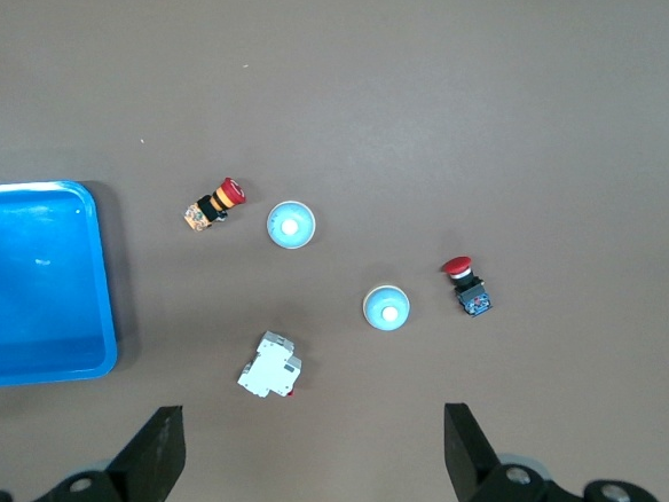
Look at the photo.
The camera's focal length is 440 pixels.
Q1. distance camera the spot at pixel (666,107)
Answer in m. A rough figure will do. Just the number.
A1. 0.59

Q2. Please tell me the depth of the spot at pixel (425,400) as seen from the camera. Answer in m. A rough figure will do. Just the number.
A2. 0.64

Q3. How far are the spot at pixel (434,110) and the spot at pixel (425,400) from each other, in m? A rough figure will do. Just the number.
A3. 0.41

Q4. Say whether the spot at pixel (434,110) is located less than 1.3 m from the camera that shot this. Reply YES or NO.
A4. YES

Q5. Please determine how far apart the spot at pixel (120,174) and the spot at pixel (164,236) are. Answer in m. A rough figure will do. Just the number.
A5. 0.10

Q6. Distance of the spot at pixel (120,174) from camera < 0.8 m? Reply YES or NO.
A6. YES

